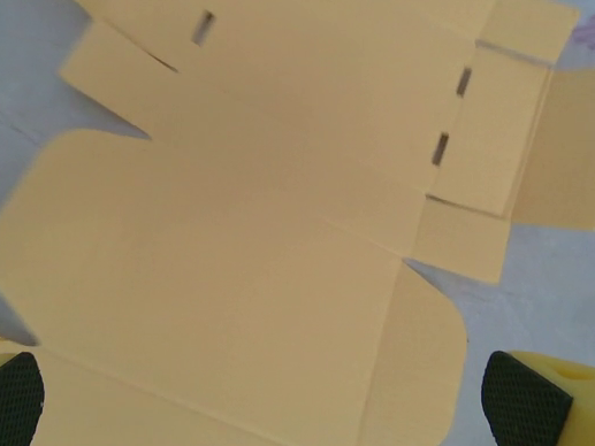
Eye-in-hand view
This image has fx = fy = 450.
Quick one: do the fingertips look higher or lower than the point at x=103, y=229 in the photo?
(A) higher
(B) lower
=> B
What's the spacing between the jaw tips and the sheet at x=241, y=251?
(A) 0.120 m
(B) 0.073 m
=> A
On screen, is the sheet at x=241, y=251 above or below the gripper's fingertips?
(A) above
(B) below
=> A
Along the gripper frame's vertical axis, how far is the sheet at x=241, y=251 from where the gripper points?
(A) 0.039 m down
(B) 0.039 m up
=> A
